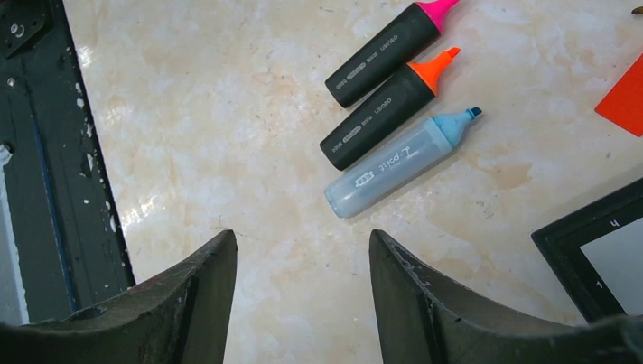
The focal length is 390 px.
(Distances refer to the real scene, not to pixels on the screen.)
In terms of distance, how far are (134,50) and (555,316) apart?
37.1 centimetres

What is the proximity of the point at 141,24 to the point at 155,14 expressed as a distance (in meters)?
0.02

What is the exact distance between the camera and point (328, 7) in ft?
0.91

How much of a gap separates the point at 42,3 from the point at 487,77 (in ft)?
1.40

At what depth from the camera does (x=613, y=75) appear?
208 mm

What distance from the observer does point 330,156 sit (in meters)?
0.25

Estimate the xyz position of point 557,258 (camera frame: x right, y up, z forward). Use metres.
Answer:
(0.113, -0.037, 0.187)

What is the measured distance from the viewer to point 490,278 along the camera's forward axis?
0.21m

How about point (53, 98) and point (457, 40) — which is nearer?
point (457, 40)

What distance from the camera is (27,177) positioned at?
362 mm

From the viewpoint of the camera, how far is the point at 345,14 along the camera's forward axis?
0.27 meters

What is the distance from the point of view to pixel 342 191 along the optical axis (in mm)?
239

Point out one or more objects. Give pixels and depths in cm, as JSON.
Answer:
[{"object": "checkerboard", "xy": [635, 256], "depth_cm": 17.7}]

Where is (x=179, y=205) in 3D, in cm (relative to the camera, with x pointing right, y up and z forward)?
(-11.1, -1.8, 30.1)

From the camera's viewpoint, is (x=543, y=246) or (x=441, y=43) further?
(x=441, y=43)

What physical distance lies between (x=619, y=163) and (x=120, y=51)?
382 mm

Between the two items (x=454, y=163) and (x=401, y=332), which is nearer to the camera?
(x=401, y=332)

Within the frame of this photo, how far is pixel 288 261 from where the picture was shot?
0.26 m
